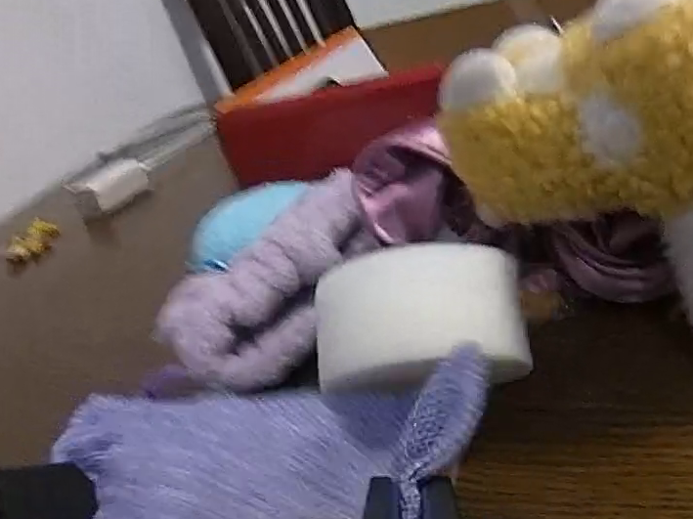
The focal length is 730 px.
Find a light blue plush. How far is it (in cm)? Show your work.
Pixel: (238, 220)
Edge pixels: (189, 268), (276, 182)
Span in pixels = √((276 − 189)² + (268 − 182)²) = 122 px
Physical span ≈ 6.0 cm
Distance from the camera = focal length × physical span / span in pixels = 730 × 6.0 / 122 = 35.9 cm
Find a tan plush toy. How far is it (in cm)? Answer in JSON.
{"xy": [668, 105], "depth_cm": 15.4}
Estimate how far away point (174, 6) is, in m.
0.94
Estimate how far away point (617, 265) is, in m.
0.23
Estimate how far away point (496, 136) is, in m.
0.19
